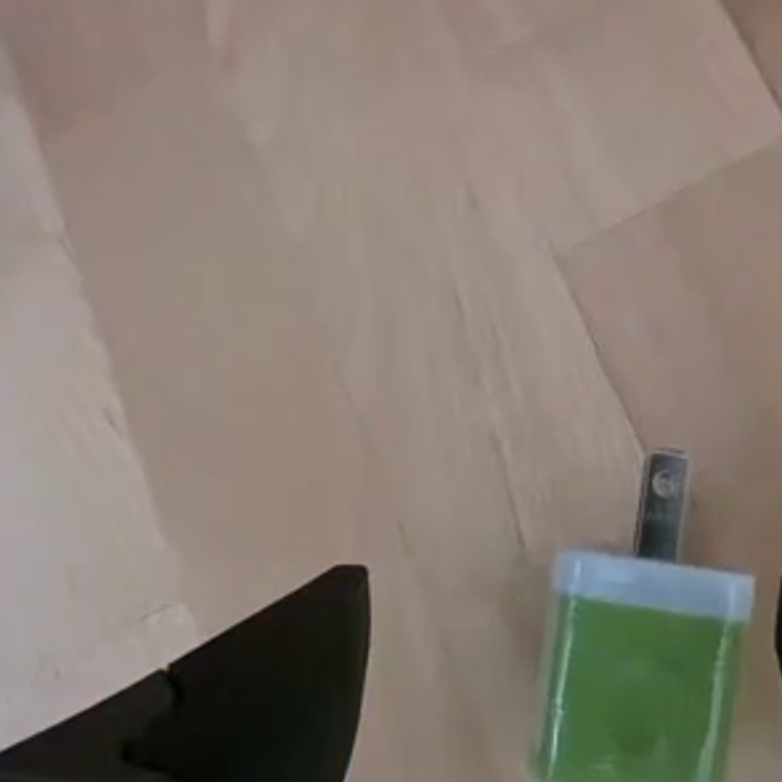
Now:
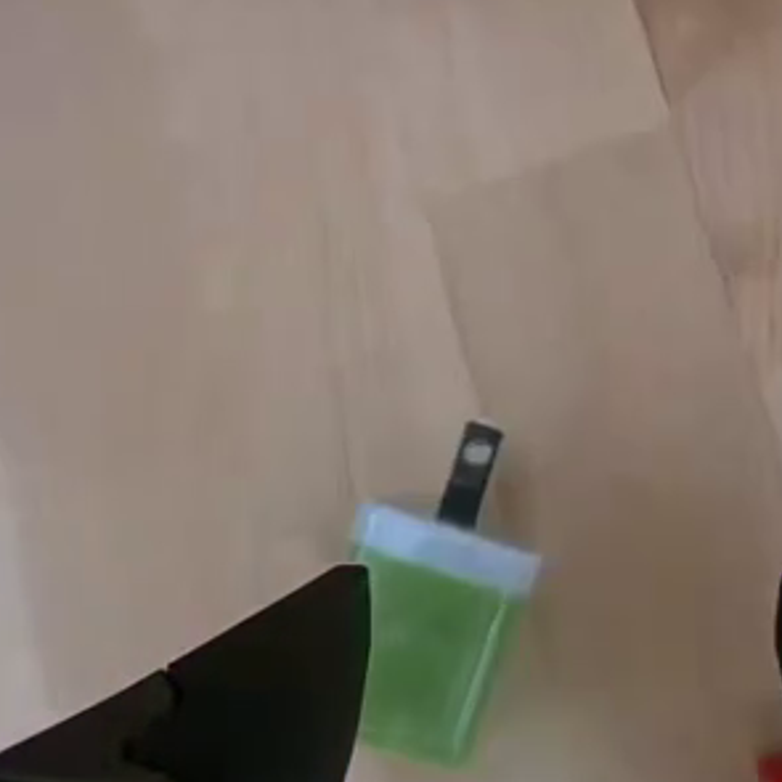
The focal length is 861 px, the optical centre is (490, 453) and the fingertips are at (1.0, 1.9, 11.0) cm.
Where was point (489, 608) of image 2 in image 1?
[711, 639]
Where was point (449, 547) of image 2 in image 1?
[658, 582]
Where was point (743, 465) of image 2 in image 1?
out of view
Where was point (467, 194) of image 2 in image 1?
[595, 238]
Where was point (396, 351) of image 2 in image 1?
[548, 400]
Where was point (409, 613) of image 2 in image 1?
[633, 652]
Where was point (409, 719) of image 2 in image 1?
[617, 759]
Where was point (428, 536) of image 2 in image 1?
[634, 574]
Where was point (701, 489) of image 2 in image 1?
out of view
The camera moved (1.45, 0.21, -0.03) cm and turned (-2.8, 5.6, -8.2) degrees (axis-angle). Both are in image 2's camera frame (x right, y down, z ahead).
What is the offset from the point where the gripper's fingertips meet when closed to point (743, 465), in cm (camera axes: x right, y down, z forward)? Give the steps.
Match in image 1: out of view, so can't triangulate
Depth ≈ 15.0 cm
Right of the camera = (x − centre x) × depth ÷ focal length = (743 − 490) × 15.0 ÷ 861 = 4.4 cm
Down from the camera = (y − centre y) × depth ÷ focal length = (465 − 453) × 15.0 ÷ 861 = 0.2 cm
From the fingertips = (right, down, depth) − fingertips = (4.4, 0.2, 15.0) − (1.0, 1.9, 11.0) = (3.4, -1.7, 4.0) cm
If I closed now, would that point be between the fingertips? no
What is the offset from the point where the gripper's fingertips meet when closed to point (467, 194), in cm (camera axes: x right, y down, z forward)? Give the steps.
Match in image 1: (595, 238)
Lens distortion: small
With the camera's turn undone = (595, 238) rotated by (2.8, -5.6, 8.2) degrees = (544, 206)
Shift in x = 544 − 467 = 77 px
Pixels from centre = 544 − 490 = 54 px
Depth = (focal length × move right − pixels from centre × move ahead) ÷ shift = (861 × 1.45 − 54 × (-0.03)) ÷ 77 = (1248.45 − (-1.62)) ÷ 77 = 1250.07 ÷ 77 = 16.2 cm
Right of the camera = (x − centre x) × depth ÷ focal length = (467 − 490) × 16.2 ÷ 861 = -0.4 cm
Down from the camera = (y − centre y) × depth ÷ focal length = (194 − 453) × 16.2 ÷ 861 = -4.9 cm
From the fingertips = (right, down, depth) − fingertips = (-0.4, -4.9, 16.2) − (1.0, 1.9, 11.0) = (-1.4, -6.8, 5.2) cm
If I closed now, would that point be between the fingertips? no
